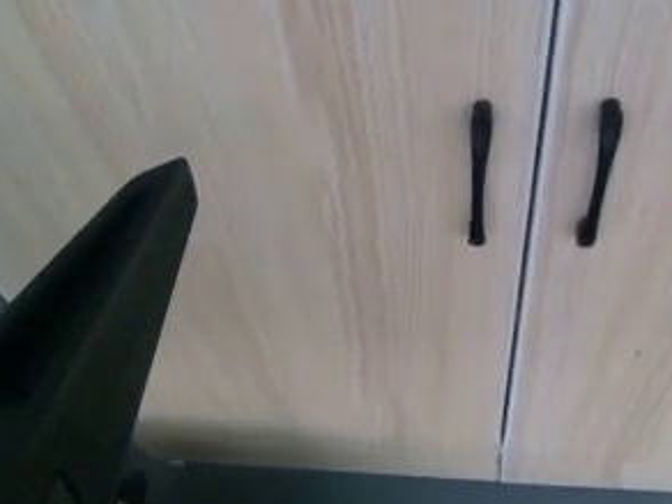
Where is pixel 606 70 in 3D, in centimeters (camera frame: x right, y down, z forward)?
(14.2, -9.5, 37.8)

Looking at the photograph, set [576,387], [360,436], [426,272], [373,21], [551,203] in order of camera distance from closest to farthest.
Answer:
[373,21] → [551,203] → [426,272] → [576,387] → [360,436]

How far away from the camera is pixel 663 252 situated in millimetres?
503

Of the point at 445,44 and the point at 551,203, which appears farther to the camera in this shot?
the point at 551,203

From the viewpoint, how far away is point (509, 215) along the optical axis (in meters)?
0.491

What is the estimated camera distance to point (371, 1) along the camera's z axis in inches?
14.35

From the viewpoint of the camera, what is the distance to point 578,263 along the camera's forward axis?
528mm

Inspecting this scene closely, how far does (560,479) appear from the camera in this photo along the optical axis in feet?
3.101

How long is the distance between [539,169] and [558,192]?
2.7cm

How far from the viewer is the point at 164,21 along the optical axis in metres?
0.399

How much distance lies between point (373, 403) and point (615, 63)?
52.1 centimetres

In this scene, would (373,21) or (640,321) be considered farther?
(640,321)

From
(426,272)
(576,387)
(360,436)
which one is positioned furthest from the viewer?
(360,436)

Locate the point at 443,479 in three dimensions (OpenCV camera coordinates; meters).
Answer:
(0.145, 0.301, 1.011)

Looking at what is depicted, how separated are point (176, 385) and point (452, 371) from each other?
1.016 ft

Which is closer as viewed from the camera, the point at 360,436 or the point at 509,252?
the point at 509,252

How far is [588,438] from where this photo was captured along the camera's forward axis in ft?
2.690

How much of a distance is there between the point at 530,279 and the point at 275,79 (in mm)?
250

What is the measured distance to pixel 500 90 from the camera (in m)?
0.401

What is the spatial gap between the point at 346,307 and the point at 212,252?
0.119m

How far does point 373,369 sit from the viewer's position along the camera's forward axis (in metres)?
0.736

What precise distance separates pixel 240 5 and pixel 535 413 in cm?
55.0

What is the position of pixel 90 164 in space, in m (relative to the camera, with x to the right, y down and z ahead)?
(-0.157, -0.058, 0.518)
